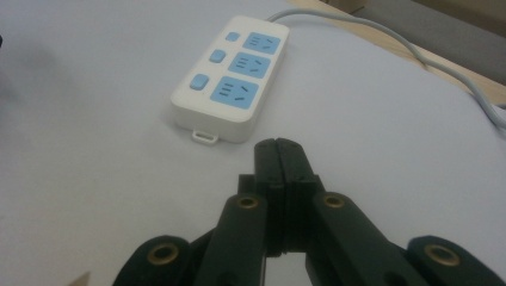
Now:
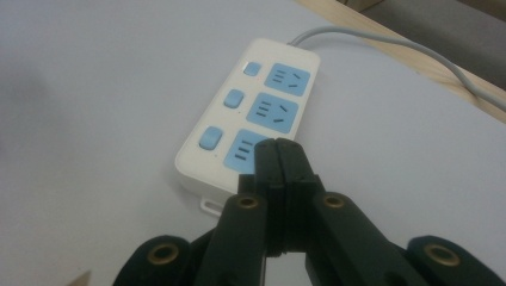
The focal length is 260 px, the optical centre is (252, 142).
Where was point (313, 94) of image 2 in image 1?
[285, 60]
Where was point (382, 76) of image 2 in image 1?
[344, 47]
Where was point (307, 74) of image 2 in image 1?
[278, 39]
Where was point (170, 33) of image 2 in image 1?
[161, 18]
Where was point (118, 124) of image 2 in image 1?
[121, 83]
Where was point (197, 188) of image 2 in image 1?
[189, 120]
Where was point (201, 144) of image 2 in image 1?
[191, 86]
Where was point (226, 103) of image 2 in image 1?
[211, 59]
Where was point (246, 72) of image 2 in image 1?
[227, 38]
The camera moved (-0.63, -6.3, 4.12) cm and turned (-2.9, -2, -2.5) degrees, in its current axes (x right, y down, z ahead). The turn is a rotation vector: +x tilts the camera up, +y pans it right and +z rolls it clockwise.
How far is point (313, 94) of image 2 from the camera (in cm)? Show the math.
In image 1: (285, 60)
Lens distortion: small
Corrected for the turn = (285, 60) rotated by (2.9, 2, 2.5) degrees = (299, 47)
Disparity in y = 47 - 94 = -47 px
Pixels from centre = 47 - 142 = -95 px
Depth = (focal length * move down - pixels from centre * move ahead) / disparity = (260 * (-6.3) - (-95) * 4.12) / (-47) = (-1638 - (-391.4)) / (-47) = -1246.6 / (-47) = 26.5 cm
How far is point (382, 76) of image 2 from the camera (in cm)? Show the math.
In image 1: (344, 47)
Lens distortion: small
Corrected for the turn = (344, 47) rotated by (2.9, 2, 2.5) degrees = (361, 35)
Disparity in y = 35 - 76 = -41 px
Pixels from centre = 35 - 142 = -107 px
Depth = (focal length * move down - pixels from centre * move ahead) / disparity = (260 * (-6.3) - (-107) * 4.12) / (-41) = (-1638 - (-440.84)) / (-41) = -1197.16 / (-41) = 29.2 cm
